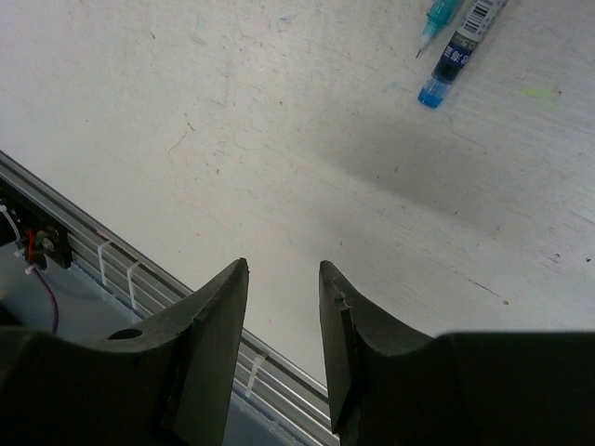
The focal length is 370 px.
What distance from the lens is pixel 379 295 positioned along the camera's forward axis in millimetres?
219

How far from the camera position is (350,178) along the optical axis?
194 millimetres

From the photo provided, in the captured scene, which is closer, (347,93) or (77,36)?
(347,93)

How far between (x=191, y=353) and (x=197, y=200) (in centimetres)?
20.9

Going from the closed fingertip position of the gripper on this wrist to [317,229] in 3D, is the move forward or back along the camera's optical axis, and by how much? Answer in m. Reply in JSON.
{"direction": "forward", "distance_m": 0.072}

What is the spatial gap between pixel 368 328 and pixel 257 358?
0.27 m

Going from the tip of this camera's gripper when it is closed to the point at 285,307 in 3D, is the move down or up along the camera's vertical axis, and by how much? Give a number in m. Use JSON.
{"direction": "down", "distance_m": 0.042}

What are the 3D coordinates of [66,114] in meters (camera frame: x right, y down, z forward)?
(-0.199, -0.098, 0.310)

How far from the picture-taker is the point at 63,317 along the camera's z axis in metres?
0.58

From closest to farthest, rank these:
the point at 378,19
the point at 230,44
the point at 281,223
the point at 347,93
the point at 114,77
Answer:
1. the point at 378,19
2. the point at 347,93
3. the point at 230,44
4. the point at 281,223
5. the point at 114,77

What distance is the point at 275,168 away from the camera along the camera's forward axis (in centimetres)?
21.7

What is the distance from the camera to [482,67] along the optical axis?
0.462ft

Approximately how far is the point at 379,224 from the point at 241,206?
0.10 meters

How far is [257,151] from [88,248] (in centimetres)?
30.7

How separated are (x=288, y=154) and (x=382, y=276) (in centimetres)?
8.9

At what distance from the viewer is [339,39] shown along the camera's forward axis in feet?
0.54

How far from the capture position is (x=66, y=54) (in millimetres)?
273

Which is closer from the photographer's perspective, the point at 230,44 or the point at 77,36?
the point at 230,44

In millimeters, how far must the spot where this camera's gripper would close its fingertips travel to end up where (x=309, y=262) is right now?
90

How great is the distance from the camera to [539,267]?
16.3cm

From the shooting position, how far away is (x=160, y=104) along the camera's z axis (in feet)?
0.80

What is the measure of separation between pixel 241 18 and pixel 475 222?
154mm

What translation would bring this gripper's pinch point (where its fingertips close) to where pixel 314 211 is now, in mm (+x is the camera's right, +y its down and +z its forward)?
(16, -27, 67)

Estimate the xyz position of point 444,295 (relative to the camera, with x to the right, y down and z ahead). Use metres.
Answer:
(0.079, 0.036, 0.196)

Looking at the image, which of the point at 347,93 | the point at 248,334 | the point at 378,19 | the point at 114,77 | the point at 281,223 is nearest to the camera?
the point at 378,19

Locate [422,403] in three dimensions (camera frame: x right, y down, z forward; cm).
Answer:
(1.4, 2.0, 4.1)

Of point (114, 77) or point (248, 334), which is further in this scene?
point (248, 334)
